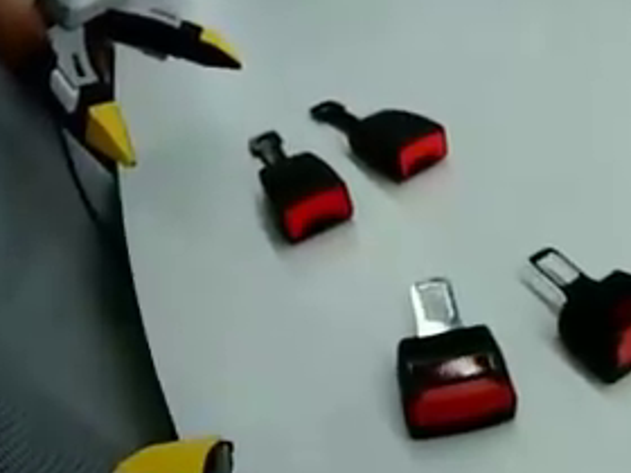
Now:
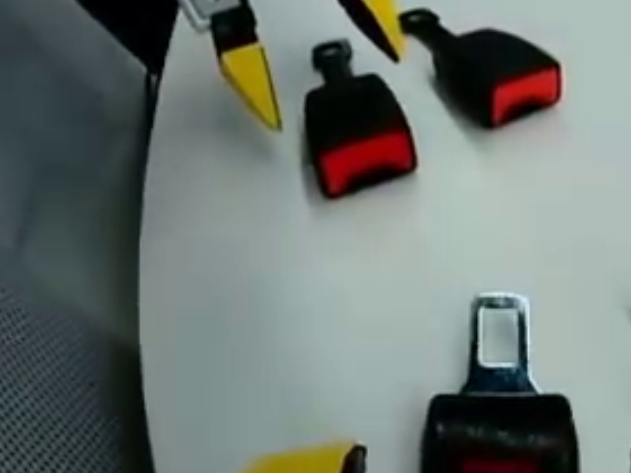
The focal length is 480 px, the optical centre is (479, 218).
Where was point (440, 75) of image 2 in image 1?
[354, 148]
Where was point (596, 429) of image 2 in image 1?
[513, 351]
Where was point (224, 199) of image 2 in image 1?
[207, 255]
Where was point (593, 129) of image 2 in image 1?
[474, 170]
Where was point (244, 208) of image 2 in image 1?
[225, 259]
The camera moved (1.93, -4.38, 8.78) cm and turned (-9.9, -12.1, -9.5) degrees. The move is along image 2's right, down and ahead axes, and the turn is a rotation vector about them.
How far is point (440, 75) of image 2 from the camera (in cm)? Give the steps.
Match in image 1: (354, 148)
Lens distortion: small
Corrected for the turn = (354, 148) rotated by (9.9, 12.1, 9.5) degrees = (475, 52)
Parallax in x = 475 − 440 = 35 px
Pixels from centre = 475 − 479 = -4 px
Depth = (focal length × move right − pixels from centre × move ahead) ÷ parallax = (480 × 1.93 − (-4) × 8.78) ÷ 35 = (926.4 − (-35.12)) ÷ 35 = 961.52 ÷ 35 = 27.5 cm
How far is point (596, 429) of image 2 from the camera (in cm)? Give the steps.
Match in image 1: (513, 351)
Lens distortion: too large to triangulate
Depth by eye ≈ 16.2 cm
